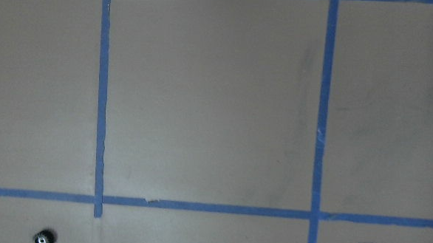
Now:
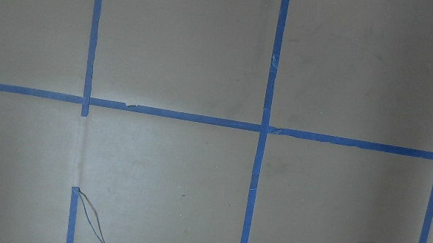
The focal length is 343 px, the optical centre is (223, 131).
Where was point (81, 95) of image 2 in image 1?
[92, 194]
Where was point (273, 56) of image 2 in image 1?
[318, 130]
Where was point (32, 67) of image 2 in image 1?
[32, 166]
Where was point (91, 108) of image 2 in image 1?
[106, 207]
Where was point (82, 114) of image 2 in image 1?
[95, 216]
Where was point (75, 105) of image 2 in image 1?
[86, 206]
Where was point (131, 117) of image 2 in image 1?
[154, 214]
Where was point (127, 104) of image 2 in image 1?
[147, 200]
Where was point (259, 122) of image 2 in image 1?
[308, 208]
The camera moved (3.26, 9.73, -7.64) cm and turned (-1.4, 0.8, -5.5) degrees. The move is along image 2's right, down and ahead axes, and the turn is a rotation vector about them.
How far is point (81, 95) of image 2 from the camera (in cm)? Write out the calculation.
Match in image 1: (92, 194)
Lens distortion: small
Without the rotation = (92, 194) rotated by (1.4, -0.8, 5.5) degrees = (82, 173)
Shift in y = 173 − 95 = 78 px
Pixels from centre = 173 − 131 = 42 px
Depth = (focal length × move down − pixels from centre × move ahead) / shift = (343 × 9.73 − 42 × (-7.64)) / 78 = (3337.39 − (-320.88)) / 78 = 3658.27 / 78 = 46.9 cm
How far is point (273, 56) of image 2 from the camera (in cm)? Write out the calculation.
Match in image 1: (318, 130)
Lens distortion: small
Without the rotation = (318, 130) rotated by (1.4, -0.8, 5.5) degrees = (313, 130)
Shift in y = 130 − 56 = 74 px
Pixels from centre = 130 − 131 = -1 px
Depth = (focal length × move down − pixels from centre × move ahead) / shift = (343 × 9.73 − (-1) × (-7.64)) / 74 = (3337.39 − 7.64) / 74 = 3329.75 / 74 = 45.0 cm
